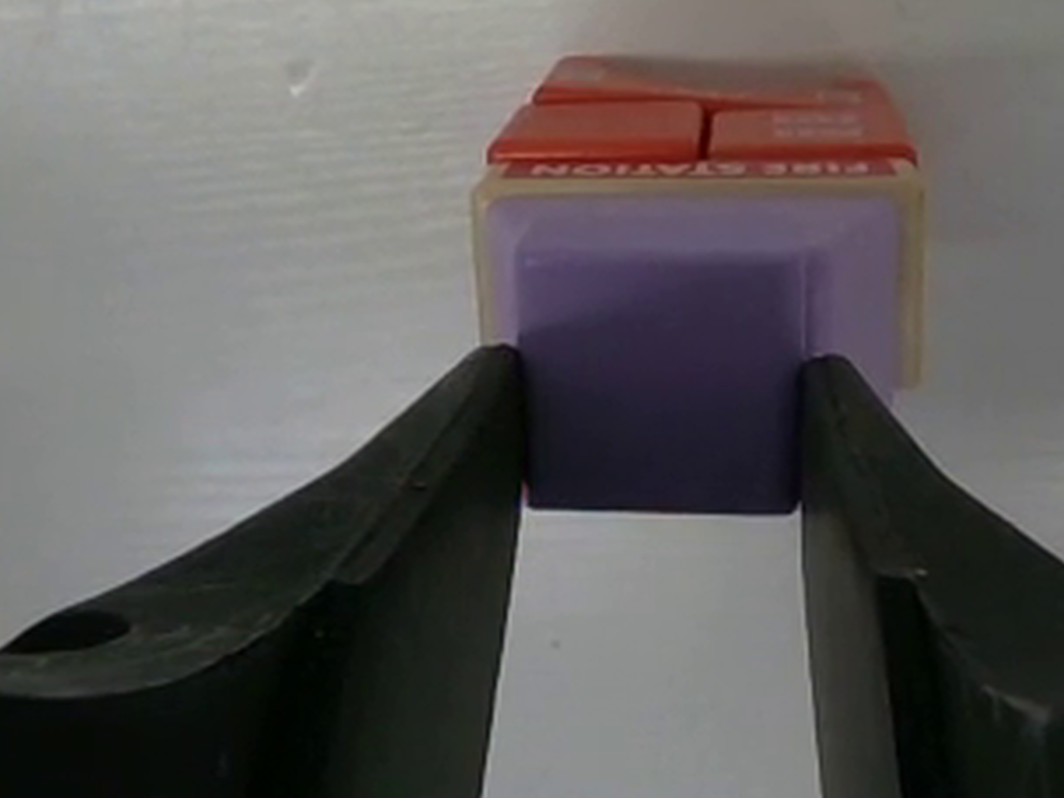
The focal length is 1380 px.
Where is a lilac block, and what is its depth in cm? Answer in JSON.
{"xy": [663, 316], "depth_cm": 14.3}
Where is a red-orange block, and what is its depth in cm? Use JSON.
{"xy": [547, 131], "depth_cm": 19.4}
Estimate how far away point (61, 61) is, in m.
0.251
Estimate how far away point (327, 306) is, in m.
0.262
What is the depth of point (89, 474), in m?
0.273
